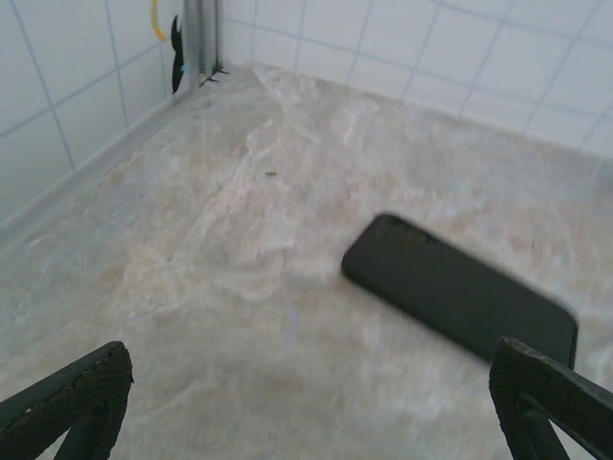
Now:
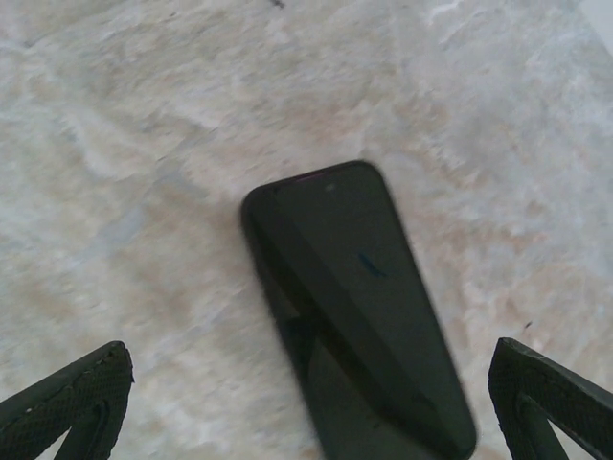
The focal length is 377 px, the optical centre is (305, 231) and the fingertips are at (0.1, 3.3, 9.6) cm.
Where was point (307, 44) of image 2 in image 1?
[302, 182]
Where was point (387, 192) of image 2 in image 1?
[405, 222]
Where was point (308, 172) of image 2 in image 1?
[358, 237]
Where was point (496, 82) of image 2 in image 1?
[402, 149]
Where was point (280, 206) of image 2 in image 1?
[362, 259]
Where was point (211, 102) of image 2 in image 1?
[281, 233]
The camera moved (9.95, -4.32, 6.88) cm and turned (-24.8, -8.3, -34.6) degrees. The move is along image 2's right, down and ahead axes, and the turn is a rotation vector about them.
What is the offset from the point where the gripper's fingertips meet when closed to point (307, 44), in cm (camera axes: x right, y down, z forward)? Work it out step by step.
Match in image 1: (302, 182)
Lens distortion: small
With the camera's turn undone = (302, 182) rotated by (24.8, 8.3, 34.6) degrees = (446, 29)
Shift in x = 446 - 307 = 139 px
Pixels from centre = 446 - 305 = 141 px
Depth = (focal length × move right - pixels from centre × move ahead) / shift = (377 × 9.95 - 141 × 6.88) / 139 = (3751.15 - 970.08) / 139 = 2781.07 / 139 = 20.0 cm
Right of the camera = (x - centre x) × depth / focal length = (307 - 305) × 20.0 / 377 = 0.1 cm
Down from the camera = (y - centre y) × depth / focal length = (44 - 231) × 20.0 / 377 = -9.9 cm
From the fingertips = (right, down, depth) - fingertips = (0.1, -9.9, 20.0) - (0.1, 3.3, 9.6) = (0.0, -13.2, 10.4) cm
Between the fingers? no
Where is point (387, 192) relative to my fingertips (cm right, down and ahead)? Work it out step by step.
Match in image 1: (405, 222)
Lens distortion: small
With the camera's turn undone = (405, 222) rotated by (24.8, 8.3, 34.6) degrees = (511, 140)
Shift in x = 511 - 387 = 124 px
Pixels from centre = 511 - 305 = 206 px
Depth = (focal length × move right - pixels from centre × move ahead) / shift = (377 × 9.95 - 206 × 6.88) / 124 = (3751.15 - 1417.28) / 124 = 2333.87 / 124 = 18.8 cm
Right of the camera = (x - centre x) × depth / focal length = (387 - 305) × 18.8 / 377 = 4.1 cm
Down from the camera = (y - centre y) × depth / focal length = (192 - 231) × 18.8 / 377 = -1.9 cm
From the fingertips = (right, down, depth) - fingertips = (4.1, -1.9, 18.8) - (0.1, 3.3, 9.6) = (4.0, -5.2, 9.2) cm
Between the fingers? no
